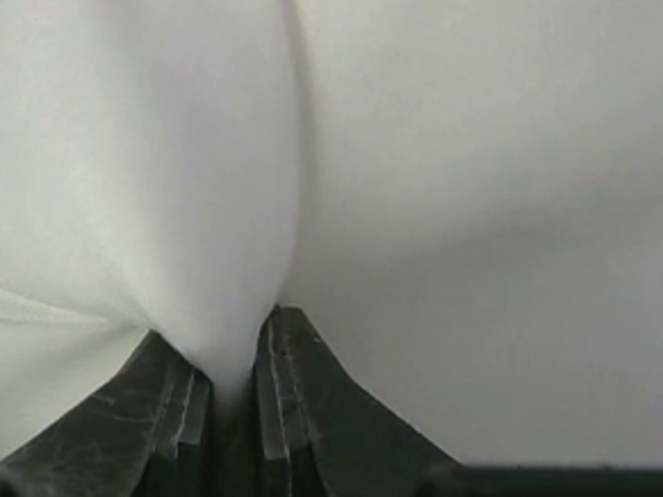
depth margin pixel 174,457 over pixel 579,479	4.8 cm
